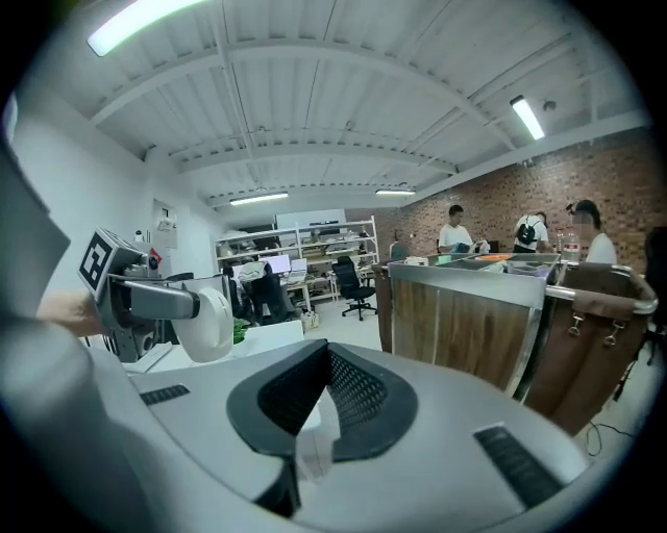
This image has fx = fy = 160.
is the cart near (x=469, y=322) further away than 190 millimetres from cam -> Yes
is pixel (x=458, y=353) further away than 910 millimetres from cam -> No
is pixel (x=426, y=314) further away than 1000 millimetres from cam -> No
